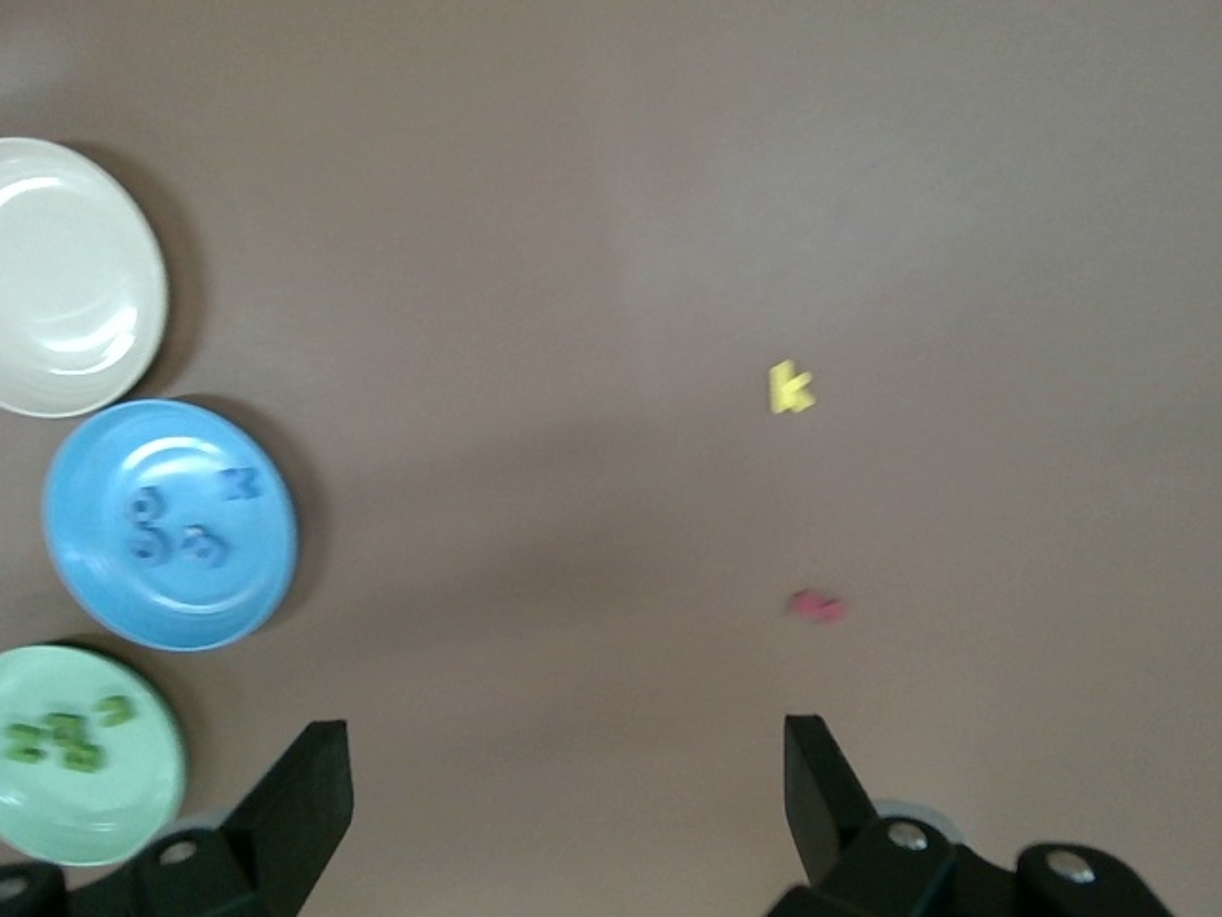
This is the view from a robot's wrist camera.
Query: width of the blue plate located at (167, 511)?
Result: around 19.8 centimetres
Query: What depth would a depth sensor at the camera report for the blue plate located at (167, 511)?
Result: around 58.2 centimetres
